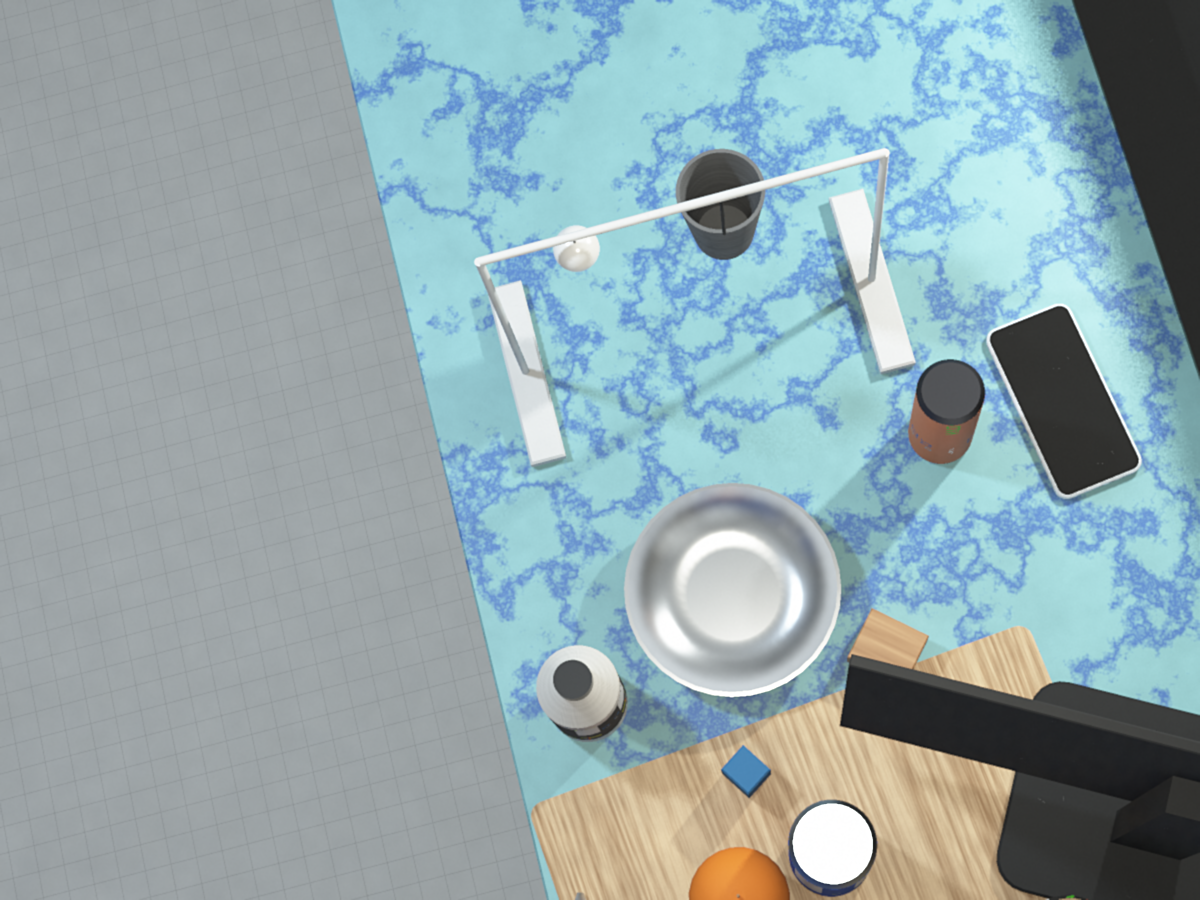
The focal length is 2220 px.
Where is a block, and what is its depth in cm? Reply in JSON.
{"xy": [889, 641], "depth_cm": 177.4}
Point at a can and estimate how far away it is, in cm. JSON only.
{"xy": [946, 411], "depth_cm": 170.5}
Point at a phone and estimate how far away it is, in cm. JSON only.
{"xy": [1063, 401], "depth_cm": 182.8}
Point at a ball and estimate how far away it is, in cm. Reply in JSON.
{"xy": [577, 252], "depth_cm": 160.7}
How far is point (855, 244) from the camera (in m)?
1.87
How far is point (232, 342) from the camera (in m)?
2.77
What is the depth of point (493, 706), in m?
2.63
